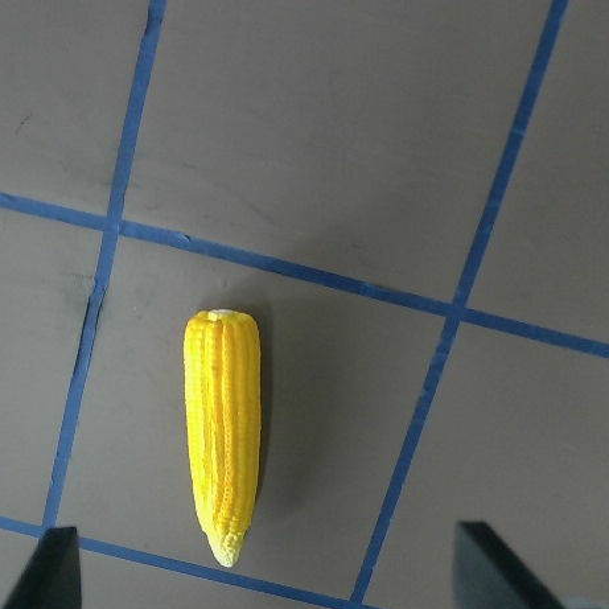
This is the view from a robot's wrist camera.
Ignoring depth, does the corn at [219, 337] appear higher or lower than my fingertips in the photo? higher
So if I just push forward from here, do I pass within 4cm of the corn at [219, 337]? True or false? true
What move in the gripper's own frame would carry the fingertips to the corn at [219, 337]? left by 0.9cm, up by 2.3cm, forward by 22.3cm
